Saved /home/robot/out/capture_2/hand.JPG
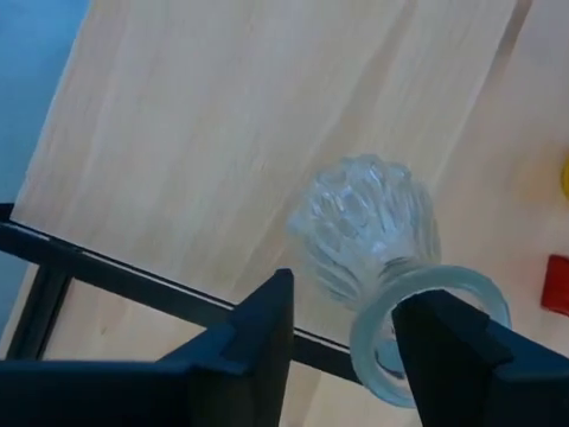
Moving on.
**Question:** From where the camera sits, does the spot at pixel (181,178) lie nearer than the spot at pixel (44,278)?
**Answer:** yes

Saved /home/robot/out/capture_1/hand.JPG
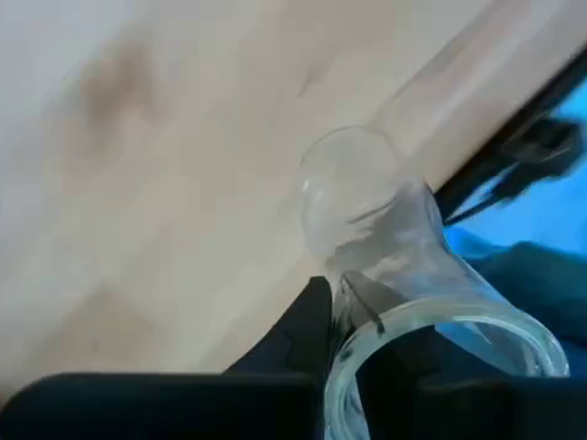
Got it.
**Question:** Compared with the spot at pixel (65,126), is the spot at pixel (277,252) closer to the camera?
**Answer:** no

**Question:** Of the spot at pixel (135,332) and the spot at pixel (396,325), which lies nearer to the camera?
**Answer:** spot at pixel (396,325)

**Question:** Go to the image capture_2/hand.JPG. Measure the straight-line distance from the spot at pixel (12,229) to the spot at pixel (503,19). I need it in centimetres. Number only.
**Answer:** 24.8

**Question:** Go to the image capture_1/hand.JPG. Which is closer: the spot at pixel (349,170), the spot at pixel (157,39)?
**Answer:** spot at pixel (157,39)

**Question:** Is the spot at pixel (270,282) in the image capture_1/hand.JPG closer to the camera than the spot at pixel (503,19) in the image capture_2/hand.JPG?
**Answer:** no

